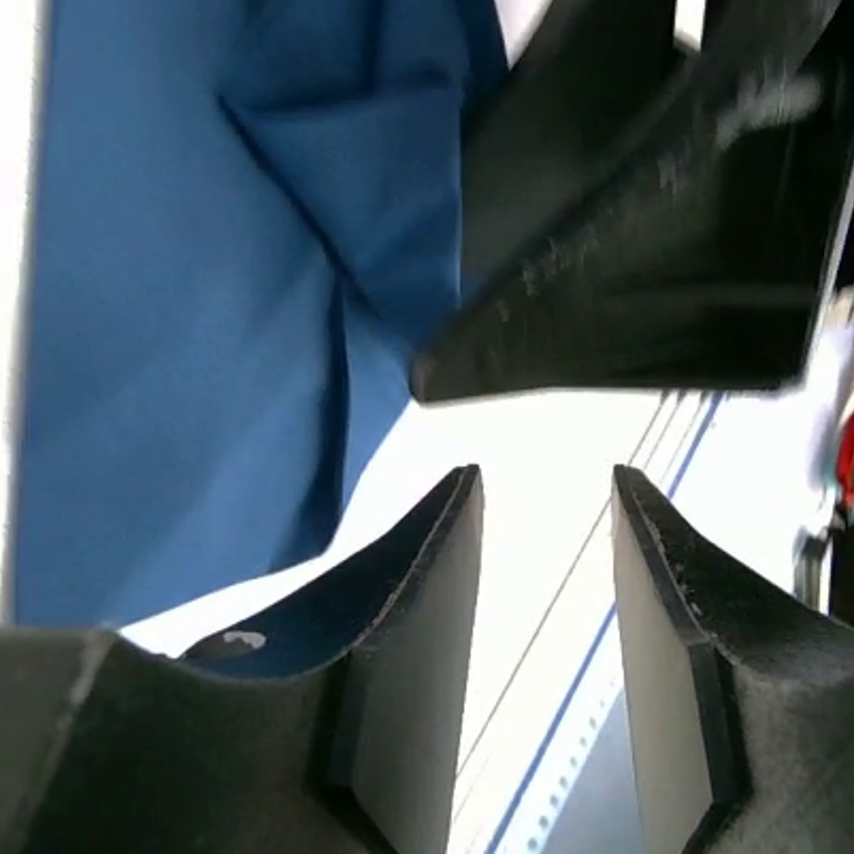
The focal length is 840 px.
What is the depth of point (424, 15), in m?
0.182
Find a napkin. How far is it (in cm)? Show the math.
Position in the image: (231, 245)
Endpoints: (32, 230), (459, 257)
Size in pixels = √((459 - 32)² + (257 - 230)²) = 428 px
True size ≈ 9.1 cm
Distance from the camera = focal length × true size / size in pixels = 840 × 9.1 / 428 = 17.9 cm
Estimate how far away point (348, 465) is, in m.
0.218
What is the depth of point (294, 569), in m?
0.216
